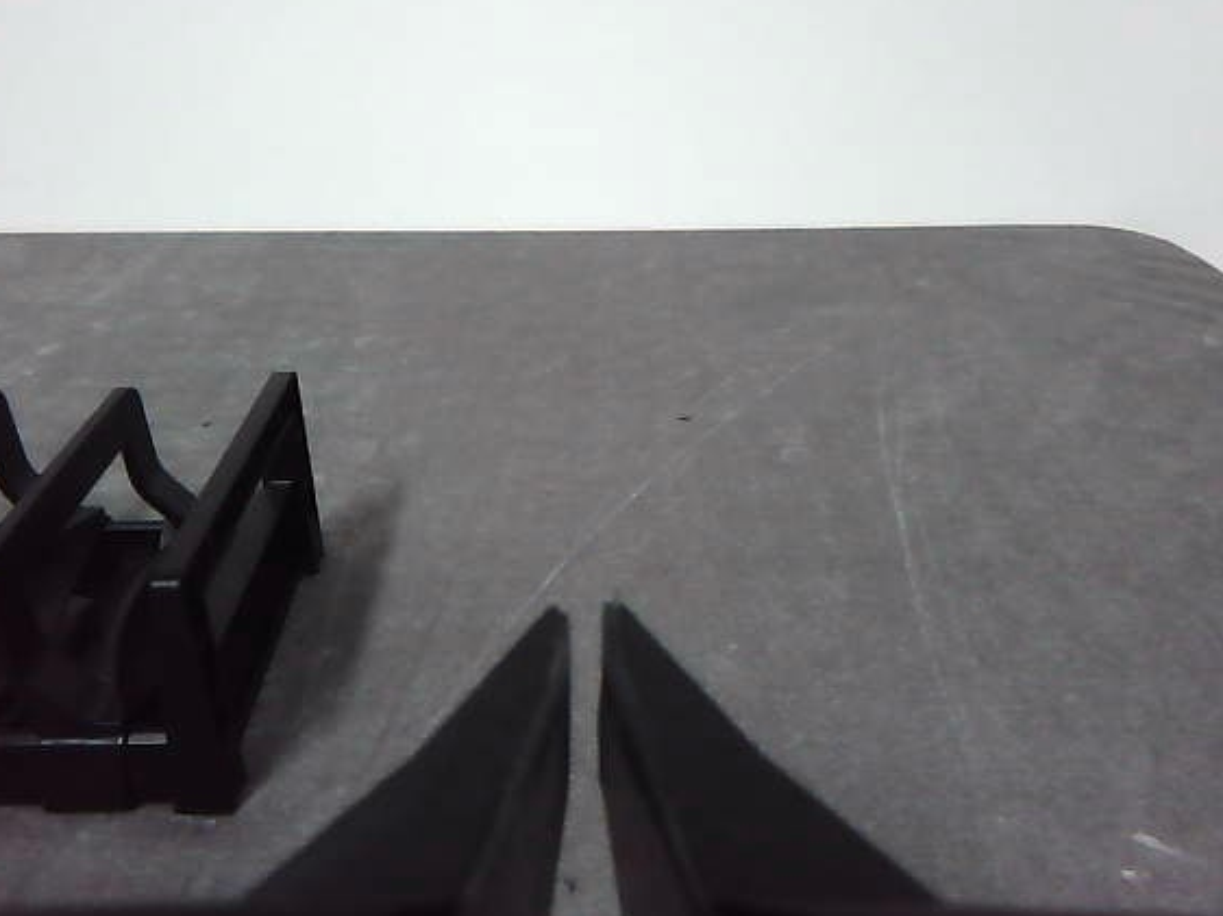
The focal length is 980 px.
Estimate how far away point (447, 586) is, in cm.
35.5
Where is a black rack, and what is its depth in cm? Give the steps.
Pixel: (68, 658)
Endpoints: (94, 412), (94, 808)
Apparent size = 808 - 412 = 396 px
Real size ≈ 11.7 cm
Distance = focal length * real size / apparent size = 980 * 11.7 / 396 = 29.0 cm
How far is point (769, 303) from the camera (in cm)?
60.1
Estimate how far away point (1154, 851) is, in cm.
25.9
